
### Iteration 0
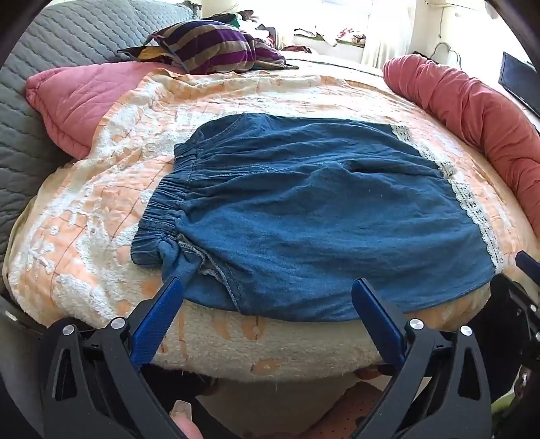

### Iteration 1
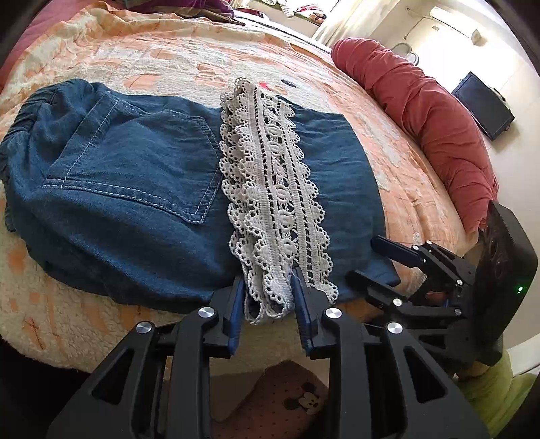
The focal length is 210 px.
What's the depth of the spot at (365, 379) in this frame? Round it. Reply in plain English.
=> Depth: 0.04 m.
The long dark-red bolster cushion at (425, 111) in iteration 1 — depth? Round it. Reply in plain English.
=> Somewhere near 0.53 m.
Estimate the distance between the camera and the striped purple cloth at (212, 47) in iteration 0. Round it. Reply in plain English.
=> The camera is 0.50 m from the striped purple cloth at (212, 47) in iteration 0.
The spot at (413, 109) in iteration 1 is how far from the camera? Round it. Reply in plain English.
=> It's 0.57 m away.
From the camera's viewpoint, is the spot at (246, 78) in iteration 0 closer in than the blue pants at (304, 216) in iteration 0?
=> no
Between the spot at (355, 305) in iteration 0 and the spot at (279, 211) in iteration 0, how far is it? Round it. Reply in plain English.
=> Best guess: 0.12 m.
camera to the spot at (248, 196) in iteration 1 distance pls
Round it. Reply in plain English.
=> Estimated at 0.12 m.
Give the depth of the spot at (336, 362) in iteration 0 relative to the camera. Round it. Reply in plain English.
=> About 0.15 m from the camera.
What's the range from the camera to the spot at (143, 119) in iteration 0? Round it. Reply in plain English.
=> Its depth is about 0.37 m.
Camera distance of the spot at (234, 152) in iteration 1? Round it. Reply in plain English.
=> 0.14 m from the camera.
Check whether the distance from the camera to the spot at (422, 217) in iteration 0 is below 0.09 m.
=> no
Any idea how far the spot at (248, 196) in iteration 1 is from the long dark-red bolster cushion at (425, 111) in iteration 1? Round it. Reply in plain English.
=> roughly 0.84 m
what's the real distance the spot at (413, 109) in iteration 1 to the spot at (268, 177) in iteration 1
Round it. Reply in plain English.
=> 0.81 m
